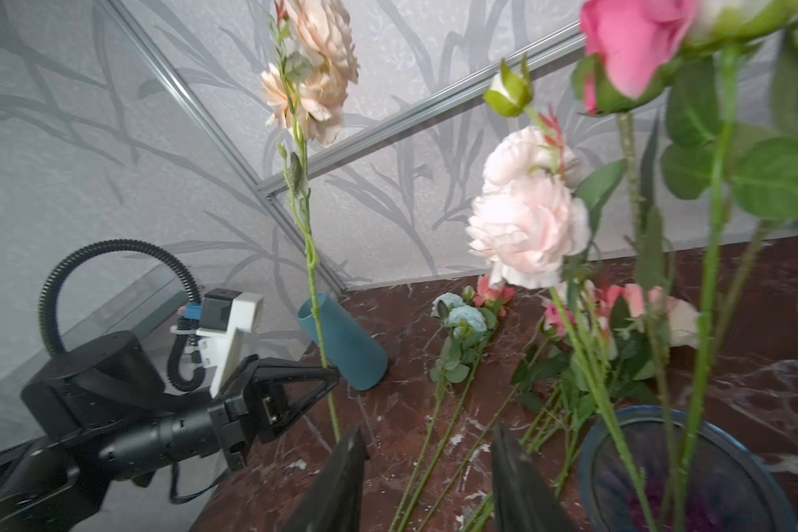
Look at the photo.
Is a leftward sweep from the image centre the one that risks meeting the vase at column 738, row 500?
no
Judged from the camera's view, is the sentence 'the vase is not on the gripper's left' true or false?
true
